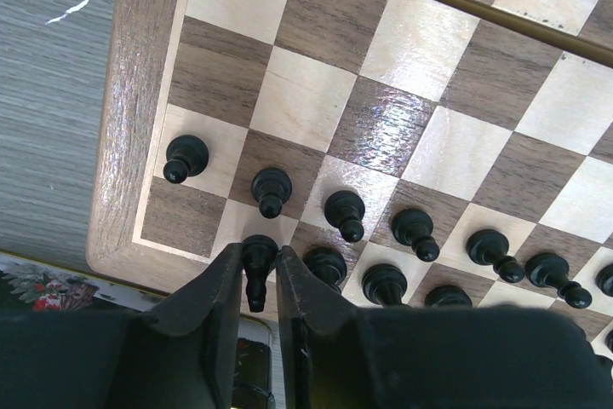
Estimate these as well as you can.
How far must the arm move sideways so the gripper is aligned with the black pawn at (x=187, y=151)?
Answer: left: 24 millimeters
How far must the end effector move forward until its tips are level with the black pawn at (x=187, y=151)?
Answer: approx. 17 millimeters
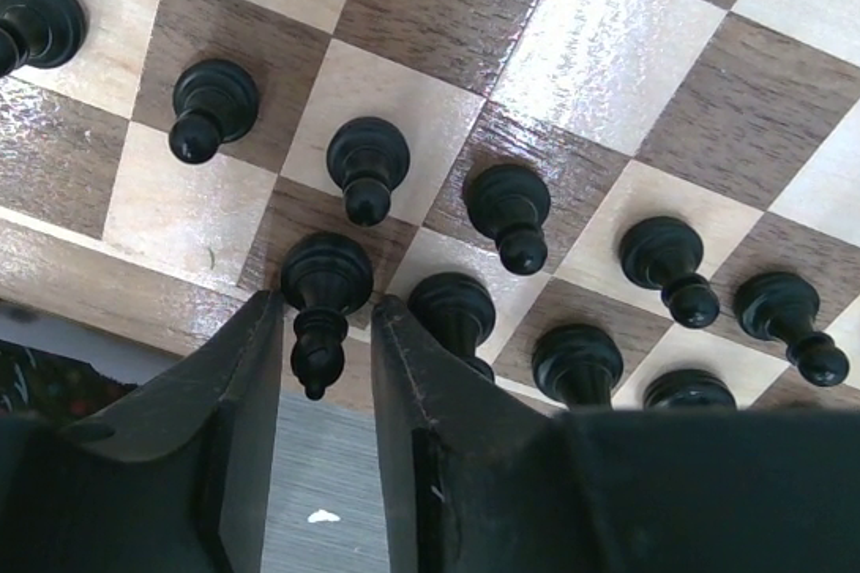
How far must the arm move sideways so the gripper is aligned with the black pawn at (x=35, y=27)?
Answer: left: 47 millimeters
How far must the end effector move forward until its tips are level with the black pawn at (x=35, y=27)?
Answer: approx. 16 millimeters
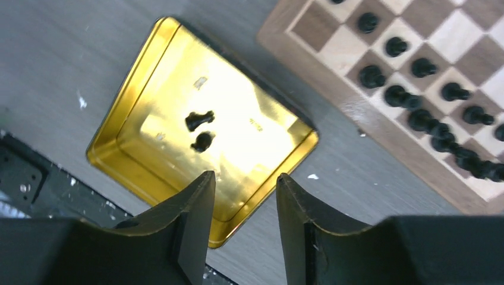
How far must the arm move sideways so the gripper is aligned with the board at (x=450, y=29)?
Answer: right: 163 millimeters
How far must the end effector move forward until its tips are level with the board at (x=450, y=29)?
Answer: approx. 116 millimeters
